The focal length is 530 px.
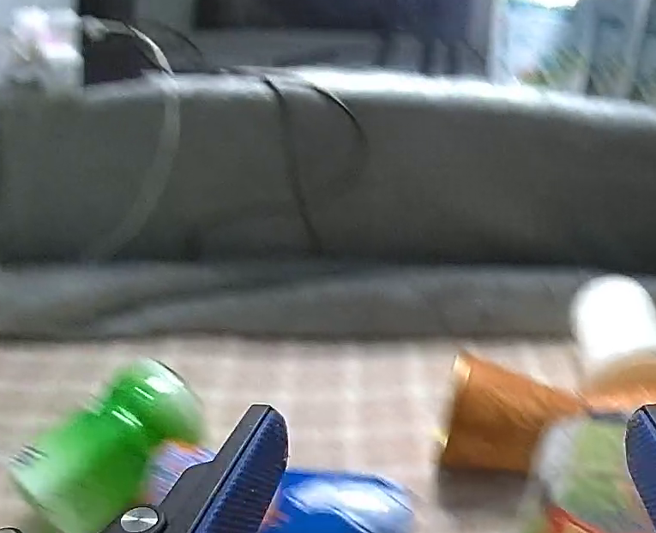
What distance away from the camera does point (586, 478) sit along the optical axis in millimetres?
165

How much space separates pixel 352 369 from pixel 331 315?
1.95 inches

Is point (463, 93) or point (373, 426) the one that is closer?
point (373, 426)

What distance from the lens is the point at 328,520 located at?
207 mm

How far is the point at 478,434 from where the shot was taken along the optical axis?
27.3 centimetres

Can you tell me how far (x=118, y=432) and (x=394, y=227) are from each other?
278 mm

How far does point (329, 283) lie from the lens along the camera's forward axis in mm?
431

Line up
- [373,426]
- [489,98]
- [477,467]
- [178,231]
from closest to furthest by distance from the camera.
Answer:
1. [477,467]
2. [373,426]
3. [489,98]
4. [178,231]

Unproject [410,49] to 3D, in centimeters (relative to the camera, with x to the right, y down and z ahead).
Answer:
(16.8, -49.2, 111.6)

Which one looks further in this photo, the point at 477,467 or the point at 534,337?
the point at 534,337

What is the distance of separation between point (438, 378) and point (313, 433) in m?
0.109

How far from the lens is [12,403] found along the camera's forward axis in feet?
1.144

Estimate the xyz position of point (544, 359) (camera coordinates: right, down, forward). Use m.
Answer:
(0.176, 0.078, 0.404)

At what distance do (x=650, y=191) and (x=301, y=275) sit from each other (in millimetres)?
327

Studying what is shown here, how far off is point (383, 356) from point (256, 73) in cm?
25.6

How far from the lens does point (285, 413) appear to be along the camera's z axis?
357 millimetres

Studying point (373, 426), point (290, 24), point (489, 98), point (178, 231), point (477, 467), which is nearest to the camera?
point (477, 467)

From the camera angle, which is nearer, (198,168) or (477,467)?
(477,467)

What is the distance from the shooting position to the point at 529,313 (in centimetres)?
42.0

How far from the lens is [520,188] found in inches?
16.76

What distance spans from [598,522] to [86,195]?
0.446m

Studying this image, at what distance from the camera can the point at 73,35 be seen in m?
0.393

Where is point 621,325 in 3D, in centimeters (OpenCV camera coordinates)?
(20.5, 4.2, 33.0)
